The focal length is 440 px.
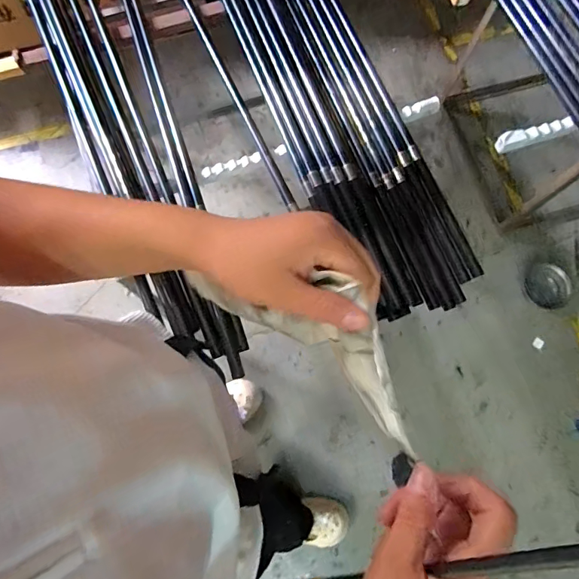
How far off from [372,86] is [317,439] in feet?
3.051

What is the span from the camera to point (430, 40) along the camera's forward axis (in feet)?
5.160

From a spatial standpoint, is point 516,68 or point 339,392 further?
point 516,68

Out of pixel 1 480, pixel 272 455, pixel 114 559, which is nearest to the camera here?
pixel 1 480

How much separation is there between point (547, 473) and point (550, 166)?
0.947m

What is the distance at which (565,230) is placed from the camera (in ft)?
4.580

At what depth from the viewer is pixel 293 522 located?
3.803ft

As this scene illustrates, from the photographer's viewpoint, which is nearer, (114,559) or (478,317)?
(114,559)

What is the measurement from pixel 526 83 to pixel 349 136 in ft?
3.323

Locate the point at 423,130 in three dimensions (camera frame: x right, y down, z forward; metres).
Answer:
(0.452, -0.537, 1.466)

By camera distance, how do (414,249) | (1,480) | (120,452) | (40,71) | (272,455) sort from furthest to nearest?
(40,71), (272,455), (414,249), (120,452), (1,480)

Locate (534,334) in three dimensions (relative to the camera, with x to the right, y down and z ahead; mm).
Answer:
(719, 130, 1314)

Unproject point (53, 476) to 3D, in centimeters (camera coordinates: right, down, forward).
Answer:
(-11.3, 8.9, 21.4)

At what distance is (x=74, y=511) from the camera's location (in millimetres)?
216

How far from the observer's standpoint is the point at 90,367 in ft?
0.919

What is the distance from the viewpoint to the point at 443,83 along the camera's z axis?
155.3cm

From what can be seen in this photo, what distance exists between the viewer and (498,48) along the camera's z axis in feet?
5.051

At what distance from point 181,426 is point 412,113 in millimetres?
869

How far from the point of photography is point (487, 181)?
1425 mm

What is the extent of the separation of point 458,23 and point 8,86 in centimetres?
160.1

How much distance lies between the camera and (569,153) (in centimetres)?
142.7

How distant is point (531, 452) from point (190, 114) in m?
1.440
